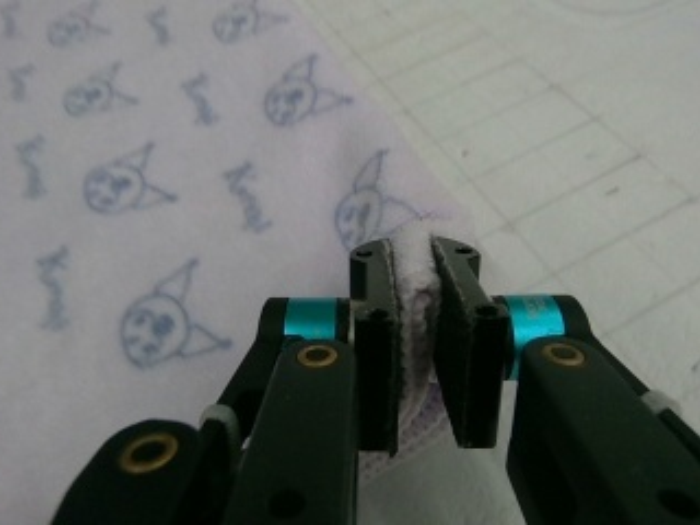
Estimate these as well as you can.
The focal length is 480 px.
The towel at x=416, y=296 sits 9.3 cm from the camera.
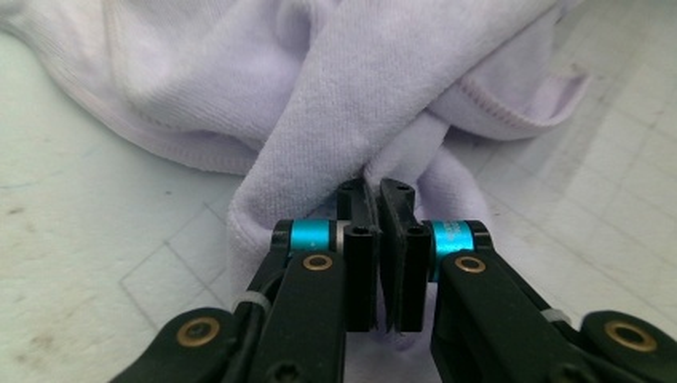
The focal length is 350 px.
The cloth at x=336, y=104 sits 9.6 cm from the camera.
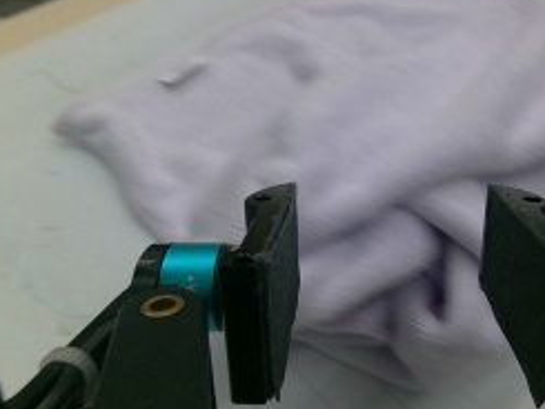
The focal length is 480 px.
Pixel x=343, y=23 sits 31.6 cm from the camera.
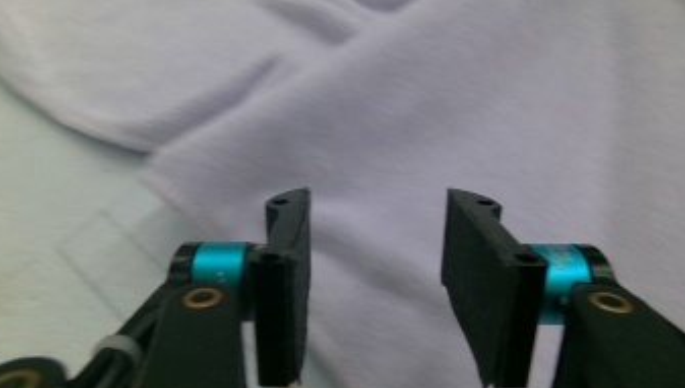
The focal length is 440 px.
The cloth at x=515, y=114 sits 20.0 cm from the camera.
